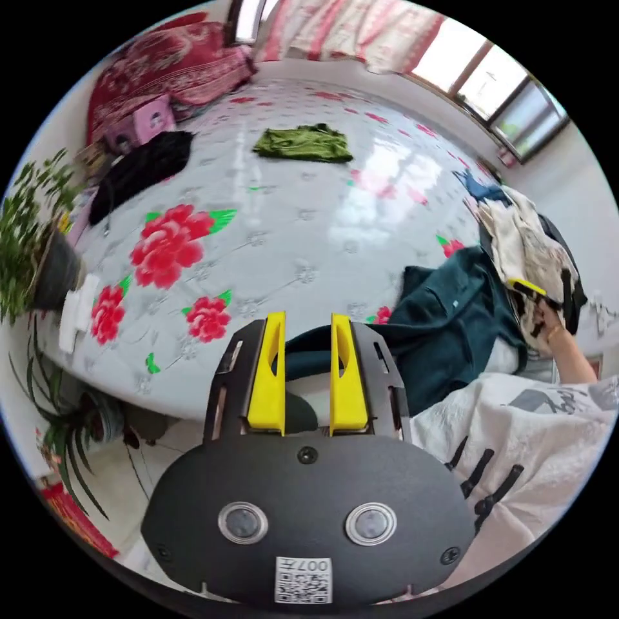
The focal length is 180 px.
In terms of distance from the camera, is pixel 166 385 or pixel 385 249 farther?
pixel 385 249

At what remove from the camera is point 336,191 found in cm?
37.1

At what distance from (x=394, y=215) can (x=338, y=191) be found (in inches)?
5.95

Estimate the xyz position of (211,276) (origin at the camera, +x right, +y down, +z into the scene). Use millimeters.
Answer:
(-173, -65, 280)

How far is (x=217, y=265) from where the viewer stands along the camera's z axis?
0.937 feet

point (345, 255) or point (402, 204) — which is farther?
point (402, 204)

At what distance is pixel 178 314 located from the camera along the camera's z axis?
0.837 feet

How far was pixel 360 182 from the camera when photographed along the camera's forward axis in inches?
15.59

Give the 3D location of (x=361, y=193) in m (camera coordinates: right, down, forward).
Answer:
(0.124, -0.304, 0.385)

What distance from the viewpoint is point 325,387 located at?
0.868ft

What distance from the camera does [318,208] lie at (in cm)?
34.8

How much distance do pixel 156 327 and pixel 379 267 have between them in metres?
0.429

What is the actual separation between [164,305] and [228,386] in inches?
11.35

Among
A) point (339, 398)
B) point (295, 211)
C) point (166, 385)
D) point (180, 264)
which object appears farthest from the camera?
point (295, 211)

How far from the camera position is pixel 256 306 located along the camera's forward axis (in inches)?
11.12

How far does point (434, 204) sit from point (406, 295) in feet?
1.336

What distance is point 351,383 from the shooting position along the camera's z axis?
0.076m

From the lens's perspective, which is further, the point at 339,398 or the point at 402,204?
the point at 402,204

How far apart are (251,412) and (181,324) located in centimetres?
27.0

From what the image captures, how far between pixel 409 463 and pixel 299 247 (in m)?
0.330

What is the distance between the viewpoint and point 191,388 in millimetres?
230

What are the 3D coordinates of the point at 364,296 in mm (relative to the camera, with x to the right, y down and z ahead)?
(96, -32, 319)

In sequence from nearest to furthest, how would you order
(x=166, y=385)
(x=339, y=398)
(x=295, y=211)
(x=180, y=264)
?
1. (x=339, y=398)
2. (x=166, y=385)
3. (x=180, y=264)
4. (x=295, y=211)
